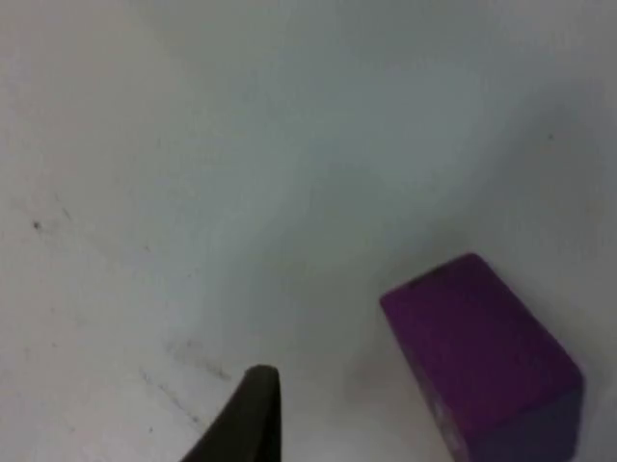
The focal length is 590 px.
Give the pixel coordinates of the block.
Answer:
[482,366]

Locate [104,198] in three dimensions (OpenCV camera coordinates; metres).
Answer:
(-0.052, -0.013, 0.152)

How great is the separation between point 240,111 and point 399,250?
0.185 feet

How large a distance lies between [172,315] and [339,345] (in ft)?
0.144

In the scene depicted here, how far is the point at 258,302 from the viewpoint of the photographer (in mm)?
153

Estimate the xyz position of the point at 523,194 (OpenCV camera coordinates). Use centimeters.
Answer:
(5.9, -1.4, 16.0)

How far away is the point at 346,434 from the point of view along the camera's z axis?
15.2 cm

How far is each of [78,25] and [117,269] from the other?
65 mm

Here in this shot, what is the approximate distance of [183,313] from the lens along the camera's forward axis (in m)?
0.151

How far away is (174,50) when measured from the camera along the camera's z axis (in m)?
0.157

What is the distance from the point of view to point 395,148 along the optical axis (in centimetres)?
15.9

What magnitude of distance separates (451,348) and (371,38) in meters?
0.085

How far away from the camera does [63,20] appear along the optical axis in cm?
15.5

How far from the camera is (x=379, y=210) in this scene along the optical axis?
157 mm

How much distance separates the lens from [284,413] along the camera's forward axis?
0.497ft
